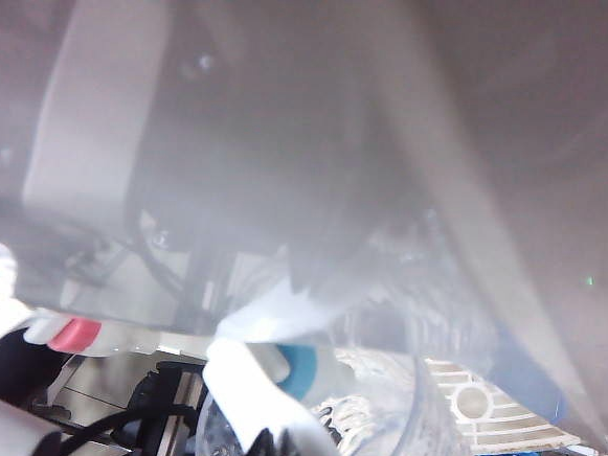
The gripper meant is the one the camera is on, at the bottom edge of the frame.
How far is the red-banded tap located at column 72, row 335 from my fingertips? about 124 millimetres
